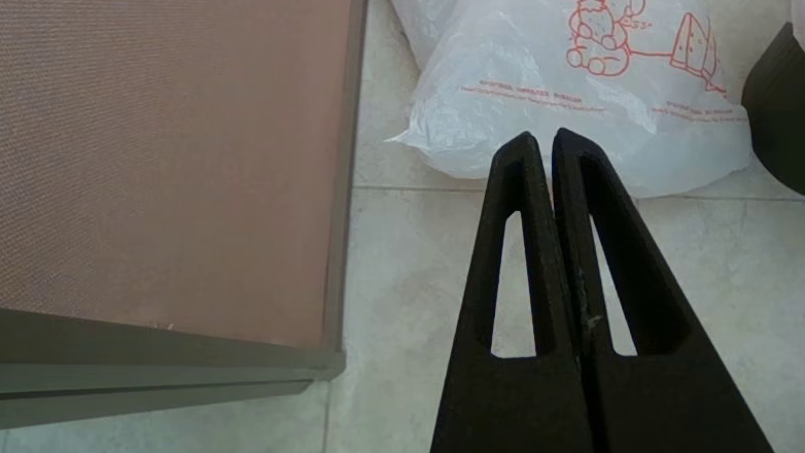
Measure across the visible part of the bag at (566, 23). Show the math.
True size ≈ 30.7 cm
Edge pixels: (409, 39), (705, 10)
Size in pixels = √((705 - 409)² + (39 - 10)²) = 297 px
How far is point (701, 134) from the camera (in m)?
0.664
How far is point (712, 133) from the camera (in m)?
0.672
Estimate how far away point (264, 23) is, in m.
0.426
